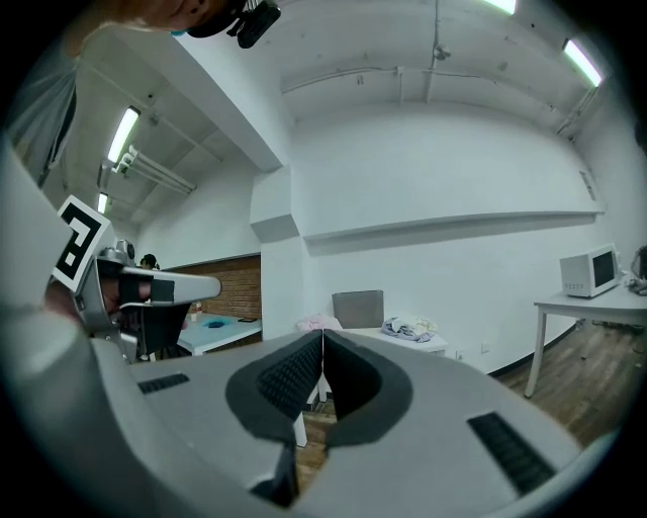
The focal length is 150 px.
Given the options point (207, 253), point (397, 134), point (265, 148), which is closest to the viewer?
point (265, 148)

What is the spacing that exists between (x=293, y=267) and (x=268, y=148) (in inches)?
38.78

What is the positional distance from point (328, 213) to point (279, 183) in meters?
0.496

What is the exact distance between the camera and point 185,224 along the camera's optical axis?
6.231 feet

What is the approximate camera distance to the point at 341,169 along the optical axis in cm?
125.4

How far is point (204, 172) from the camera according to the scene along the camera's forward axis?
2.022 metres

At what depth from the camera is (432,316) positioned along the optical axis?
1.013 meters

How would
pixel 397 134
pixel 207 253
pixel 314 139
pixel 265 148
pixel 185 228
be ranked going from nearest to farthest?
pixel 265 148 → pixel 397 134 → pixel 314 139 → pixel 207 253 → pixel 185 228

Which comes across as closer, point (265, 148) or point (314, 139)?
point (265, 148)

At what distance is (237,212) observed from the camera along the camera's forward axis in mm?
1556

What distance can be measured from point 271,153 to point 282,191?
345 millimetres

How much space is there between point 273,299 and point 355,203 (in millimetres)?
1023

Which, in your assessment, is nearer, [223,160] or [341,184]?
[341,184]

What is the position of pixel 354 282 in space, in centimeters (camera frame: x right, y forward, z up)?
(25.8, 123.1, -20.1)

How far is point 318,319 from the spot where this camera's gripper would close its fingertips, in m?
0.875

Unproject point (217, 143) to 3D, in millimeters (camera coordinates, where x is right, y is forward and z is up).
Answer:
(-1487, 1603, 1633)

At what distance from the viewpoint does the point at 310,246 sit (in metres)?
1.388

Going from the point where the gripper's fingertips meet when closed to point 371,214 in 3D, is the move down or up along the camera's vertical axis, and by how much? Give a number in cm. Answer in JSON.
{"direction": "up", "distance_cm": 38.5}

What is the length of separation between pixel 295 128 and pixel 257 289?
1.944 meters

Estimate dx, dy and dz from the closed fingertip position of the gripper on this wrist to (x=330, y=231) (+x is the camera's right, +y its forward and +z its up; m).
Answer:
(0.063, 1.080, 0.267)

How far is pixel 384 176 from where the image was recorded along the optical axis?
1.135 meters

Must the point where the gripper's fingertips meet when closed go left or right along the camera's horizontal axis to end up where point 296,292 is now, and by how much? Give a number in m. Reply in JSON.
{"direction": "left", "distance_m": 0.195}

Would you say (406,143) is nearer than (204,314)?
Yes

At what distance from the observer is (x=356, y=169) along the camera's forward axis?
3.984 feet

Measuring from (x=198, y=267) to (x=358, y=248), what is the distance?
2138mm

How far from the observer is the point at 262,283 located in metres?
1.257

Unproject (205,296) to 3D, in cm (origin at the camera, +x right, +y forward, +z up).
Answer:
(-12.7, 13.9, -4.2)
